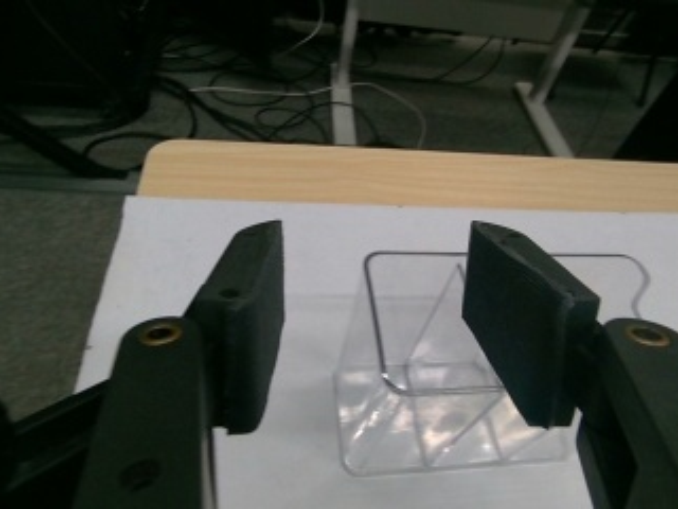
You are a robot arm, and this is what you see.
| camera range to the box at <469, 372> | 27.2 centimetres |
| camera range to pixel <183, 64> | 158.7 centimetres |
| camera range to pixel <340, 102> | 151.9 centimetres |
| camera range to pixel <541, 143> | 158.6 centimetres |
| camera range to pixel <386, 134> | 149.0 centimetres |
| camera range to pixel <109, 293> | 27.4 centimetres |
